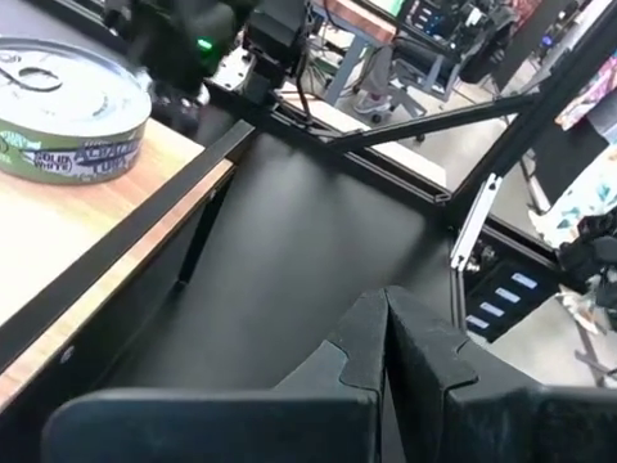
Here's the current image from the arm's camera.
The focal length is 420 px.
Question: Figure out whether the green-labelled tin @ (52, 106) lies left or right of the hand.
Answer: Left.

Question: fingertips to the green-labelled tin, forward component along the gripper's axis only, in centimeters?
Answer: 11.8 cm.

Question: tell me up or down in the wrist image to point at the green-labelled tin
Answer: Up.

